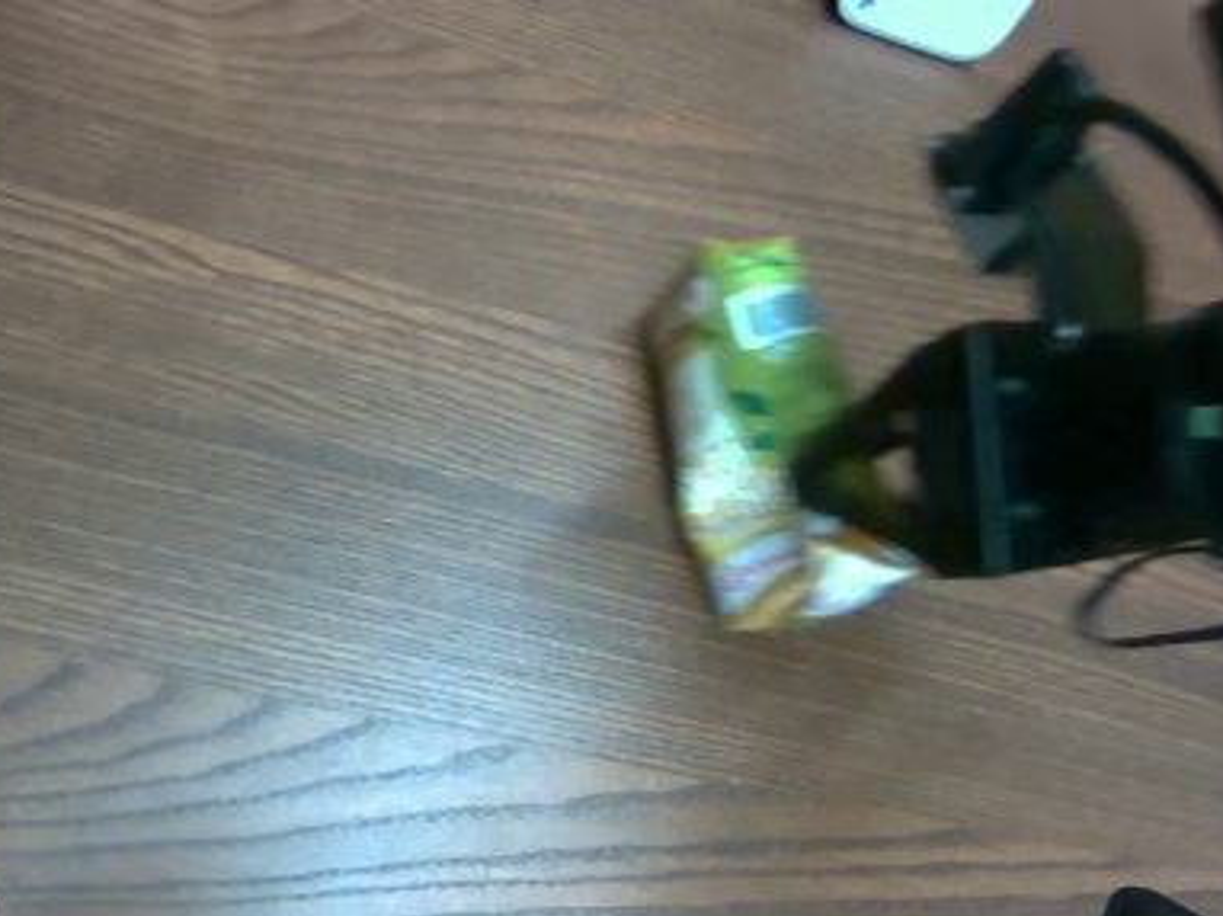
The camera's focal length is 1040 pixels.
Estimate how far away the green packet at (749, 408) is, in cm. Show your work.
Real size ≈ 14.0 cm
Endpoints: (695, 253), (822, 616)
Size in pixels = √((822 − 695)² + (616 − 253)²) = 385 px
Depth = focal length × real size / size in pixels = 1040 × 14.0 / 385 = 37.8 cm
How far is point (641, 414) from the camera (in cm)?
40.2
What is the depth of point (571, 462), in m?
0.387
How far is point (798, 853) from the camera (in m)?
0.367
